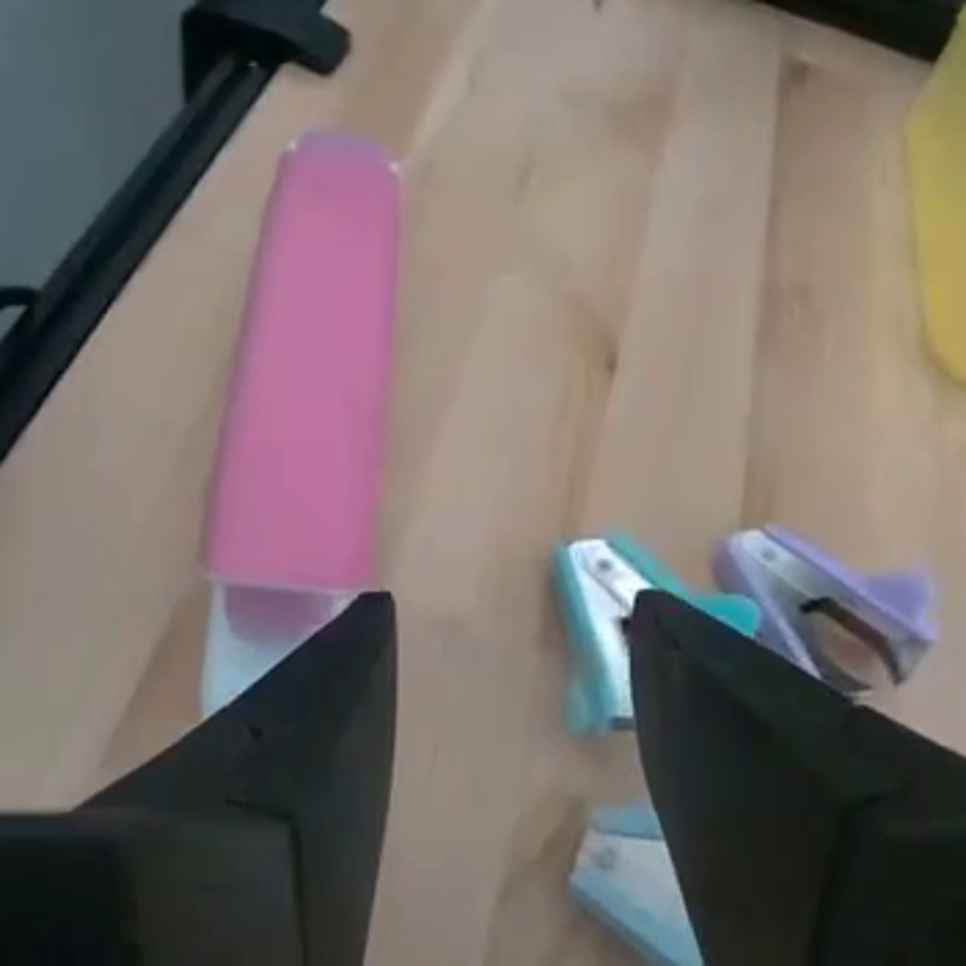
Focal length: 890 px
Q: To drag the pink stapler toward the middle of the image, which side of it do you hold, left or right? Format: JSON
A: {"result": "right"}
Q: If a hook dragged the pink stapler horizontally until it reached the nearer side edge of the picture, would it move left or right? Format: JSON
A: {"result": "left"}
